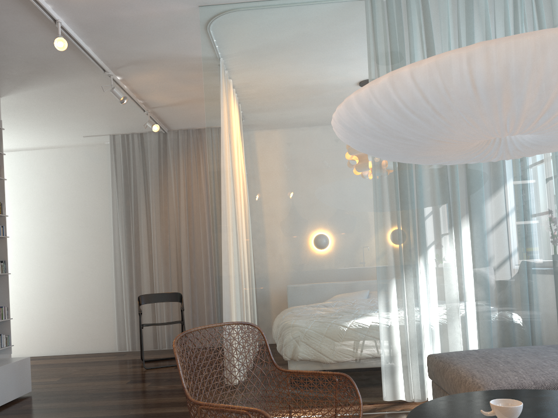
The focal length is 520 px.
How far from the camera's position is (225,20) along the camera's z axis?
3592 mm

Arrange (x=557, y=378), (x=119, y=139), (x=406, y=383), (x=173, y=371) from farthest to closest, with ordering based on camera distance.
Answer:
1. (x=119, y=139)
2. (x=173, y=371)
3. (x=406, y=383)
4. (x=557, y=378)

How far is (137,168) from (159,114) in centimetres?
96

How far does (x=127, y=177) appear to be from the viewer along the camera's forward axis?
651cm

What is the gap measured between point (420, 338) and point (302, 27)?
2.21 meters

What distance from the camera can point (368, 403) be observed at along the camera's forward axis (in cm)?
328

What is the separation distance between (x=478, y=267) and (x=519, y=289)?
29 cm

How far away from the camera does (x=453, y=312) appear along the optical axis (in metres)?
3.32

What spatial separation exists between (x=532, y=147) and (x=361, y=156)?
4.10ft

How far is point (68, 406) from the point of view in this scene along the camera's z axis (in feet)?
12.8

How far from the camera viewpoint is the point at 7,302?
4.45 m

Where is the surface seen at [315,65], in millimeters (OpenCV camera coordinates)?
(241, -953, 3536)

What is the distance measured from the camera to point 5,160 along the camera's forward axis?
22.8ft

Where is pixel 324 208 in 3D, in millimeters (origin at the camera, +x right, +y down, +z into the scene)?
(301, -4, 3430)

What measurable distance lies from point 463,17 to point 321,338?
91.2 inches

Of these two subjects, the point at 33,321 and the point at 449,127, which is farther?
the point at 33,321

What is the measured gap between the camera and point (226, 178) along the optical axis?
347 centimetres

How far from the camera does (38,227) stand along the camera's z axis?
22.5ft

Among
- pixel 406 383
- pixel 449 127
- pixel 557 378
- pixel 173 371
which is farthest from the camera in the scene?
pixel 173 371

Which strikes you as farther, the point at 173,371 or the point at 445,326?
the point at 173,371

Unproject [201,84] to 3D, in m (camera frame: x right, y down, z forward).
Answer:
(-0.75, -1.19, 5.09)

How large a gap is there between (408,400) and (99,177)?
16.8 feet
